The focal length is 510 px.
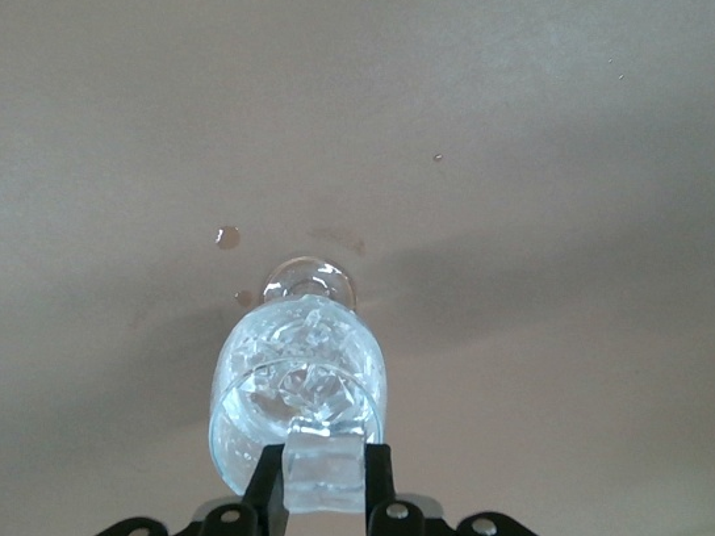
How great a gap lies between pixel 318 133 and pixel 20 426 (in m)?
0.313

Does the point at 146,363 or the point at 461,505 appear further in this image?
the point at 461,505

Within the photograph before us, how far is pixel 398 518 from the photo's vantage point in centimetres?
11.2

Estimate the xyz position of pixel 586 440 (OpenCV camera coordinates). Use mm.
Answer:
(190, 143, 413)

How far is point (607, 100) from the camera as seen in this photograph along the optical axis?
361 mm

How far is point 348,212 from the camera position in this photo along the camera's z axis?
0.364m

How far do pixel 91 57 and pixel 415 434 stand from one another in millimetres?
355

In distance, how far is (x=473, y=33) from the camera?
34.7cm

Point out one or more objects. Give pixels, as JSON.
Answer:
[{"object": "glass", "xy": [296, 390]}]

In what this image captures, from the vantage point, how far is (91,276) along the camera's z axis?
1.184 feet

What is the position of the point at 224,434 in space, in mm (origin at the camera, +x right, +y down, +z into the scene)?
(-50, 62, 186)

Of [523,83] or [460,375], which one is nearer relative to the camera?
[523,83]

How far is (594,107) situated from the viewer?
0.362 m

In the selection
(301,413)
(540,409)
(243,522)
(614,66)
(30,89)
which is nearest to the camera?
(243,522)

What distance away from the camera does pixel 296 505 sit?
144 mm

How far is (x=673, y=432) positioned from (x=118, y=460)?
45.2 centimetres

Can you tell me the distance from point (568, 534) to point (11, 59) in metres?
0.556

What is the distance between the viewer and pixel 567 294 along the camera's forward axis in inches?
15.24
